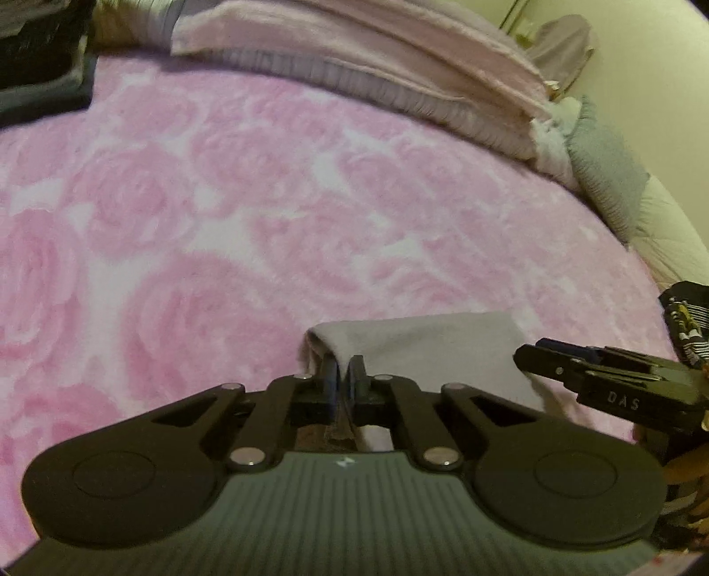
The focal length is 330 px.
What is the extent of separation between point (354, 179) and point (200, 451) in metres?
0.306

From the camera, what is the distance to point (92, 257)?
0.518ft

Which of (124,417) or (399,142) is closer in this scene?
(124,417)

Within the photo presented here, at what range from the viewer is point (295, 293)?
0.206m

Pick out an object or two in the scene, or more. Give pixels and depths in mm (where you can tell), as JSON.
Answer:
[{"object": "folded grey cloth", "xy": [425, 345], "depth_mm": 194}, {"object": "striped dark garment", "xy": [687, 328]}, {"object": "pink rose-patterned blanket", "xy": [221, 199], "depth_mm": 235}]

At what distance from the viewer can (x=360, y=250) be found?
25.9cm

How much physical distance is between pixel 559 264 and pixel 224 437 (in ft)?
1.662

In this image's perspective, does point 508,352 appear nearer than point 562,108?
Yes

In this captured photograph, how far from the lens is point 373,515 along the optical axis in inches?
1.74

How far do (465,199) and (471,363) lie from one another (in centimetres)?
27.9

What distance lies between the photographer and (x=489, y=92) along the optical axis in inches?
20.49

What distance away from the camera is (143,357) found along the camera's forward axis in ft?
0.455

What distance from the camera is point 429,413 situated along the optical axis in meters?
0.077

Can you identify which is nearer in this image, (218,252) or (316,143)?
(218,252)

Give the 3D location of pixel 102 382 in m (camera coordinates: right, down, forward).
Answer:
(-0.117, 0.048, 0.120)

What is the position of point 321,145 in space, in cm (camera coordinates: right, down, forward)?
(-2.8, -15.2, 34.6)

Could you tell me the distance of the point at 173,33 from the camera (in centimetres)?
31.1

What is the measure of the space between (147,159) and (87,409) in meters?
0.211
